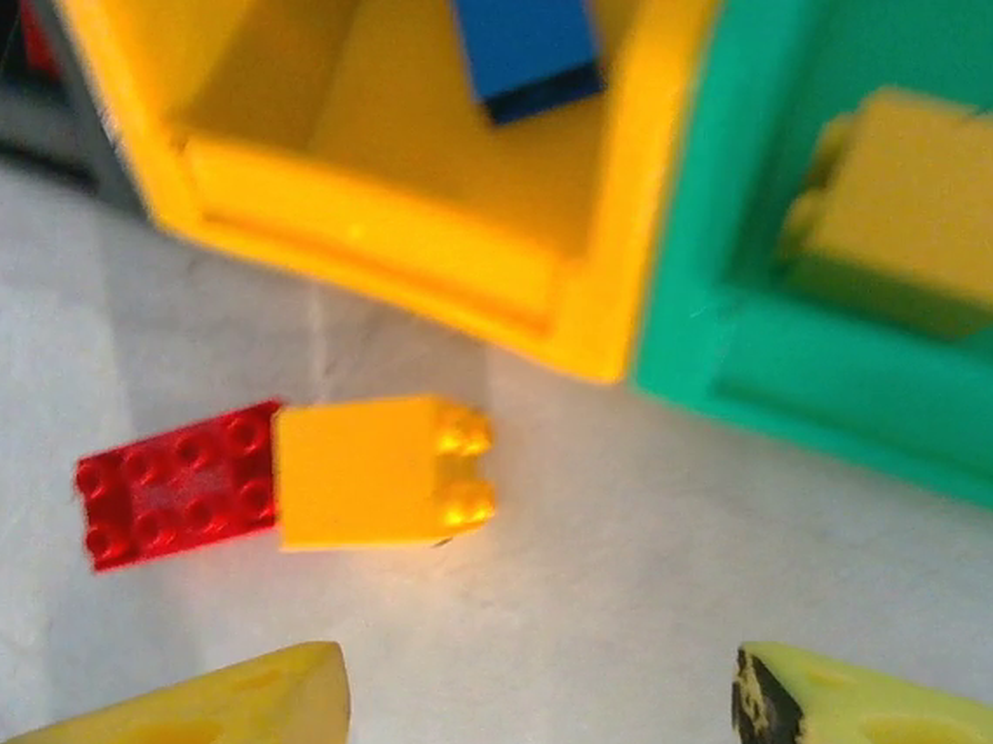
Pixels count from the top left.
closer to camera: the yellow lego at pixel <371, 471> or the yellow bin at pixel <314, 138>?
yellow lego

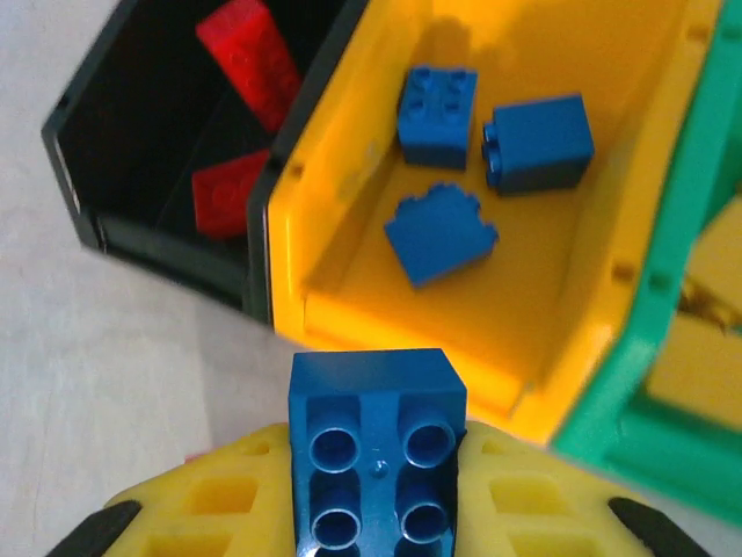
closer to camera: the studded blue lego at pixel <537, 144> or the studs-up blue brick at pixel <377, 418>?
studs-up blue brick

